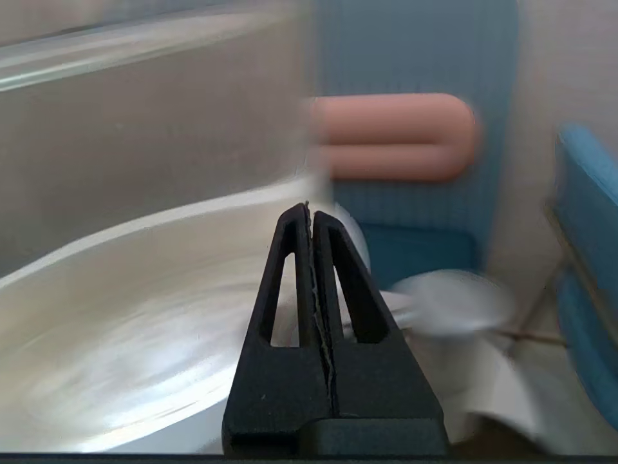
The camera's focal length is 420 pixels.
Q: nearer the camera? the point at (464, 40) or the point at (562, 423)
A: the point at (464, 40)
Q: nearer the camera? the point at (476, 214) or the point at (374, 35)
A: the point at (374, 35)
Q: What is the Euclidean distance between the point at (325, 104) and the point at (464, 40) (cm)? Say it as you would aloud.
A: thirty-three centimetres
